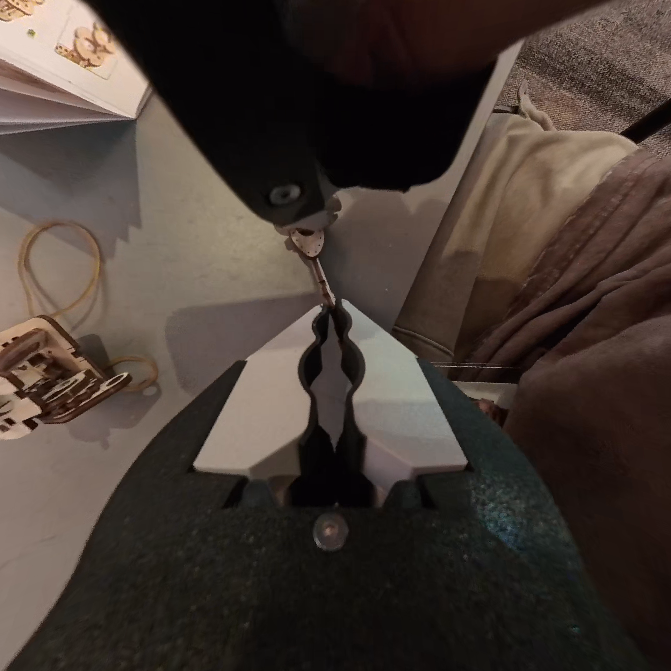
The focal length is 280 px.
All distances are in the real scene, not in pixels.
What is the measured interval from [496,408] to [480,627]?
0.182 m

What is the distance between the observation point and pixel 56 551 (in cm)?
15.1

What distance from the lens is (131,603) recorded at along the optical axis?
42 mm

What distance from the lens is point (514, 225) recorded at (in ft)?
0.711

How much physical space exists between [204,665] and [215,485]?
2.7 cm

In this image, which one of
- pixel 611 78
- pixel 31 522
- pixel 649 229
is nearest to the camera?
pixel 31 522

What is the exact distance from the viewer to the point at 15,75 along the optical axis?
119mm

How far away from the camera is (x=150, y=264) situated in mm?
155

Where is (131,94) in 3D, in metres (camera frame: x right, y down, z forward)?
(-0.111, -0.131, 0.153)

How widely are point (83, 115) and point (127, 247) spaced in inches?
2.35

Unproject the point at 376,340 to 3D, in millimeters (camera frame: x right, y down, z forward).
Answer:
(15, 2, 107)

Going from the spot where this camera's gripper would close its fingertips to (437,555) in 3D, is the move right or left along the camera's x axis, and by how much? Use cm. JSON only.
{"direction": "right", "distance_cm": 1.7}

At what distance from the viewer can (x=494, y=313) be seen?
219 mm

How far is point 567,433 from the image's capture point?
15.0 centimetres

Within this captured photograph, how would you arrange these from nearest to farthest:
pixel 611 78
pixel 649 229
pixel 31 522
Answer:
pixel 31 522 → pixel 649 229 → pixel 611 78

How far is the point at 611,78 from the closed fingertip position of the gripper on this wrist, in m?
1.314

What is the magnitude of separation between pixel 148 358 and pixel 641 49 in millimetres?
1511

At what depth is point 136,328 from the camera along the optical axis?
15.5cm

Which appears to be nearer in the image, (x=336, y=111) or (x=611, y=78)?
(x=336, y=111)

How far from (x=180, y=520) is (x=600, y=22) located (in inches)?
58.94

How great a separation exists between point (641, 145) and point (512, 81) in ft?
1.428

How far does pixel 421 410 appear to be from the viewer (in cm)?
7.8

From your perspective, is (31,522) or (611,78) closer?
(31,522)

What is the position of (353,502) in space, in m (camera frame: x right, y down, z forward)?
(0.010, 0.094, 0.159)

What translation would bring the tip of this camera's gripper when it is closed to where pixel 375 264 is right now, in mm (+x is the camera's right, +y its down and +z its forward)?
(23, -26, 8)

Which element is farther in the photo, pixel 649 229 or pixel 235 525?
pixel 649 229

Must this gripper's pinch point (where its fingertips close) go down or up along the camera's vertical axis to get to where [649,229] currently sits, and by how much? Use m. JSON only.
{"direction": "up", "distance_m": 0.055}
